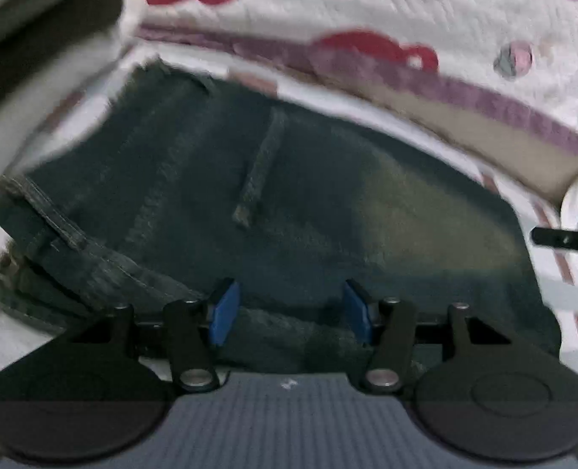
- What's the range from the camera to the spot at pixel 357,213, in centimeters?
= 25.2
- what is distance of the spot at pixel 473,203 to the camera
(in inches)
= 12.1
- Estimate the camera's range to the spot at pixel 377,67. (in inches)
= 16.2
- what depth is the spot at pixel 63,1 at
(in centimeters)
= 16.1
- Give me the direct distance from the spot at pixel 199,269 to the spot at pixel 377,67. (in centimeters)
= 39.4
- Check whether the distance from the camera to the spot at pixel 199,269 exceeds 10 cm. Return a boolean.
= true
